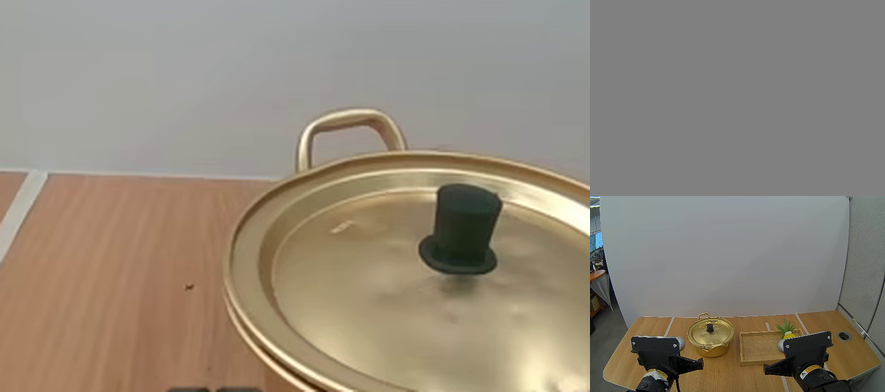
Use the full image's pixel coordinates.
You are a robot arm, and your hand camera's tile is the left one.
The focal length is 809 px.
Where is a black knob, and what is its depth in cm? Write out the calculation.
Pixel: (467, 232)
Opposite edges: (455, 275), (465, 185)
Size in pixels = √((465 - 455)² + (275 - 185)²) = 91 px
Real size ≈ 3.2 cm
Distance = focal length × real size / size in pixels = 809 × 3.2 / 91 = 28.4 cm
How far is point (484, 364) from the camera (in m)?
0.247
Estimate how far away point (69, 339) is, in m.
0.364
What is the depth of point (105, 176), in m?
0.502
